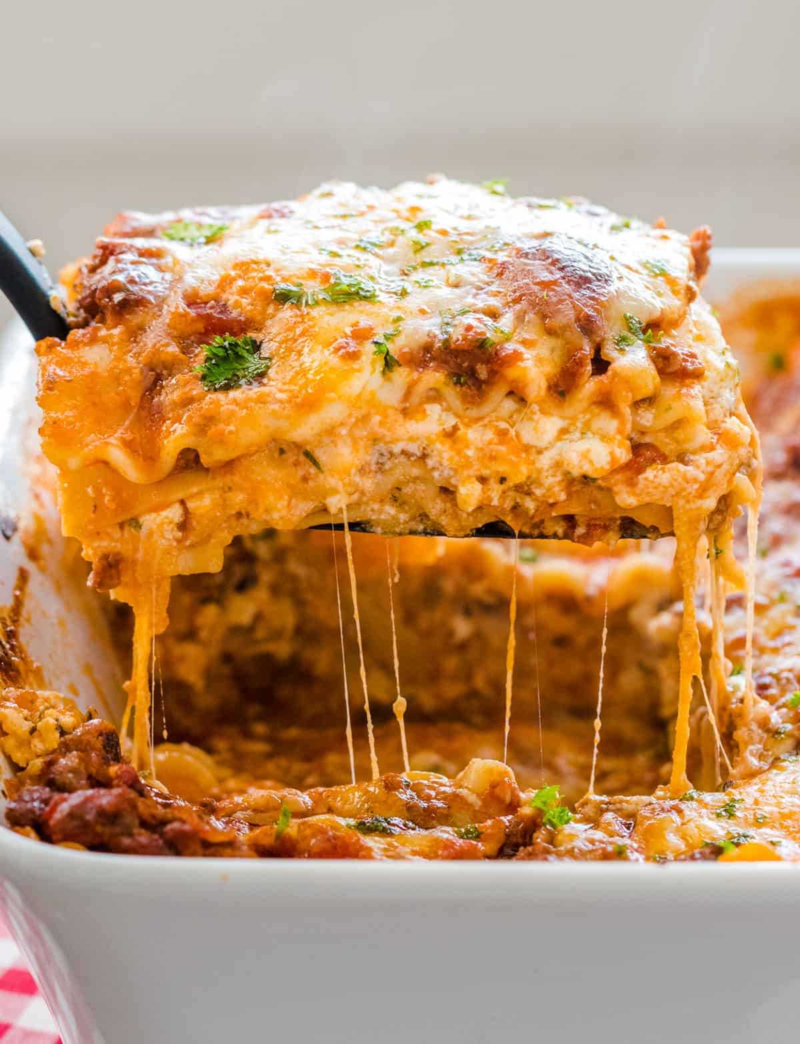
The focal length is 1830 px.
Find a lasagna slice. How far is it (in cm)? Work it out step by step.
Pixel: (389, 387)
Opposite edges: (44, 392), (739, 376)
Size in pixels = sqrt((739 - 44)**2 + (392 - 376)**2) = 695 px
Real size ~ 10.0 cm
Distance from the camera = focal length * real size / size in pixels = 1830 * 10.0 / 695 = 26.3 cm
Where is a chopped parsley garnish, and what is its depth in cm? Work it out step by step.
Pixel: (327, 293)
Opposite edges: (273, 295), (374, 287)
Size in pixels = sqrt((374 - 273)**2 + (295 - 287)**2) = 101 px
Real size ~ 1.5 cm
Distance from the camera = focal length * real size / size in pixels = 1830 * 1.5 / 101 = 27.2 cm
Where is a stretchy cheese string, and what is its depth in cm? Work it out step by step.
Pixel: (750, 566)
Opposite edges: (746, 725), (750, 418)
Size in pixels = sqrt((750 - 746)**2 + (725 - 418)**2) = 307 px
Real size ~ 4.6 cm
Distance from the camera = focal length * real size / size in pixels = 1830 * 4.6 / 307 = 27.4 cm
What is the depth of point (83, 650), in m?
0.305
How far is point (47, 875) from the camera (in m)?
0.224
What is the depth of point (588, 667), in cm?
32.6
